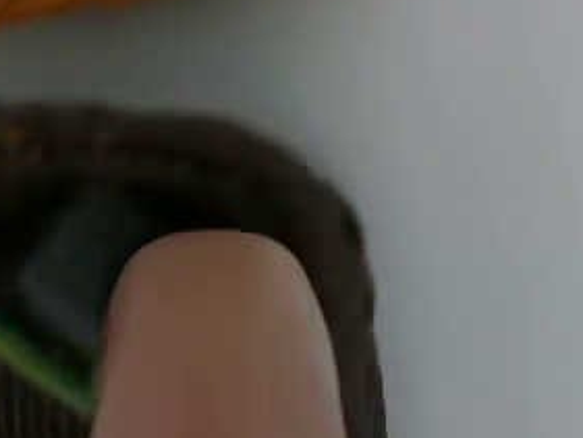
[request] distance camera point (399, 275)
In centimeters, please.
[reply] I'd say 35.0 centimeters.
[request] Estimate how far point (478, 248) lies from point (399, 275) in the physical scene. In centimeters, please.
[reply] I'd say 2.3 centimeters.
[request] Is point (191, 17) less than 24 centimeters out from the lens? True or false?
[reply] False.
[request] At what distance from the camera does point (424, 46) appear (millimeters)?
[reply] It's about 336 millimeters away.
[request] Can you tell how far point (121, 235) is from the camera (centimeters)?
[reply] Looks like 26.4 centimeters.
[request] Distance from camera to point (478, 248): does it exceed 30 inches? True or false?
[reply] False.
